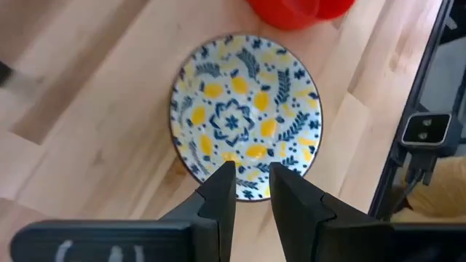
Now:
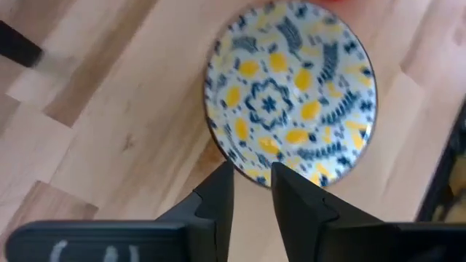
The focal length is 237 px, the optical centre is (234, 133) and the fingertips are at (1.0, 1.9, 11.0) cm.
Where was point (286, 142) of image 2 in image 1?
[247, 156]
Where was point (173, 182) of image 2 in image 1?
[141, 197]
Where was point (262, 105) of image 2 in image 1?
[225, 123]
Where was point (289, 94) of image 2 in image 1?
[250, 114]
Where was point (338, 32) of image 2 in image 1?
[289, 61]
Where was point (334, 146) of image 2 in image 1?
[288, 160]
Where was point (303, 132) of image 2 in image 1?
[262, 147]
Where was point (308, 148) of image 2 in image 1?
[266, 162]
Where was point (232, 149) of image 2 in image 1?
[196, 164]
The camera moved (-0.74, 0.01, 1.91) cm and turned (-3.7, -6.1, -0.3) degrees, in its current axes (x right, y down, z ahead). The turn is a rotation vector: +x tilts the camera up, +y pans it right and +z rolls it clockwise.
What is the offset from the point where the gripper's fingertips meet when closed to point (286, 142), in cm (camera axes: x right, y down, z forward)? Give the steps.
Same point in image 1: (247, 156)
Lens distortion: small
Corrected for the turn = (247, 156) rotated by (3.7, 6.1, 0.3) degrees = (272, 141)
Shift in x = 272 - 286 = -14 px
Pixels from centre = 272 - 234 = 38 px
Depth = (focal length · move right - pixels from centre · move ahead) / shift = (237 · (-0.74) - 38 · 1.91) / (-14) = (-175.38 - 72.58) / (-14) = -247.96 / (-14) = 17.7 cm
Right of the camera = (x - centre x) · depth / focal length = (286 - 234) · 17.7 / 237 = 3.9 cm
Down from the camera = (y - centre y) · depth / focal length = (142 - 133) · 17.7 / 237 = 0.7 cm
Offset = (right, down, depth) - fingertips = (3.9, 0.7, 17.7) - (1.0, 1.9, 11.0) = (2.9, -1.2, 6.7) cm
Would the fingertips close on that exact spot? no
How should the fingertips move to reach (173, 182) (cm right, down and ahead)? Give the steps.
Same point in image 1: (141, 197)
Lens distortion: small
Corrected for the turn = (141, 197) rotated by (3.7, 6.1, 0.3) degrees = (170, 179)
Shift in x = 170 - 173 = -3 px, too small to triangulate
Estimated depth ≈ 18.4 cm
Right of the camera = (x - centre x) · depth / focal length = (173 - 234) · 18.4 / 237 = -4.7 cm
Down from the camera = (y - centre y) · depth / focal length = (182 - 133) · 18.4 / 237 = 3.8 cm
Offset = (right, down, depth) - fingertips = (-4.7, 3.8, 18.4) - (1.0, 1.9, 11.0) = (-5.7, 1.9, 7.4) cm
Would the fingertips close on that exact spot? no
